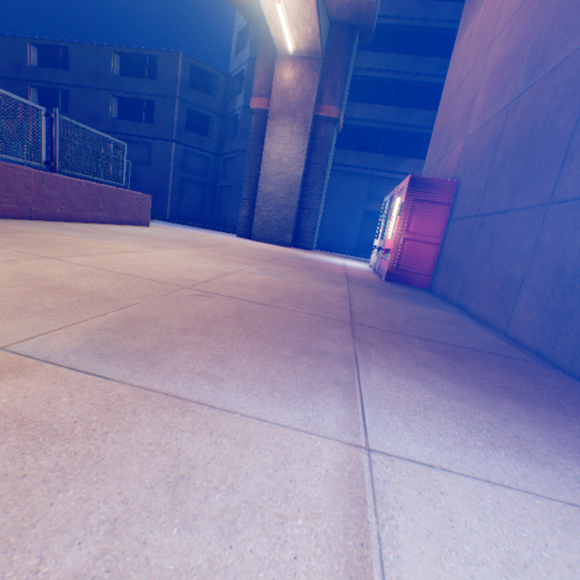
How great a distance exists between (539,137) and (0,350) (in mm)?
4662

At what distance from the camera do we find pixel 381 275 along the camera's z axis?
660 cm

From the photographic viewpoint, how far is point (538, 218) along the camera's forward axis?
2816mm

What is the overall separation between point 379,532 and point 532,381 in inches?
69.6

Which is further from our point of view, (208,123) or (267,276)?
(208,123)

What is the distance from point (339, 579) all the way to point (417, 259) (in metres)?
5.64

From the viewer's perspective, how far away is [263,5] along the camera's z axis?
7598 mm

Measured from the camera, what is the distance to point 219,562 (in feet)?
1.96

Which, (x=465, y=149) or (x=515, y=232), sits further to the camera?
(x=465, y=149)

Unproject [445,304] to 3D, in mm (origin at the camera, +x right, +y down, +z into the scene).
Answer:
(2305, 208, 4301)

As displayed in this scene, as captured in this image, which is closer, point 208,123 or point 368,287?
point 368,287

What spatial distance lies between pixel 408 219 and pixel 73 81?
29725mm

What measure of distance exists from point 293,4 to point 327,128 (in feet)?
11.1

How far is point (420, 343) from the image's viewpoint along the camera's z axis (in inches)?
89.0

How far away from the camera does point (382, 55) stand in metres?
18.7

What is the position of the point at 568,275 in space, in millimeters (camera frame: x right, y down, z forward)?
(2226, -119, 2316)

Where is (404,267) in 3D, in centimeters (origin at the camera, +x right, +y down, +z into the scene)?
(224, -43, 566)

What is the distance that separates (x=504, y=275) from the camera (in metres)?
3.20

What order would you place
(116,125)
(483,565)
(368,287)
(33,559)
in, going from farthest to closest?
(116,125) > (368,287) > (483,565) > (33,559)

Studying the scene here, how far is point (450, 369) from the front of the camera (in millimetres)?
1842

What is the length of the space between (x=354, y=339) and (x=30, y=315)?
1944 mm

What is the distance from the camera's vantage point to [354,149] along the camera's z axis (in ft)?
67.6

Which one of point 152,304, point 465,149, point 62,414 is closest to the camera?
point 62,414
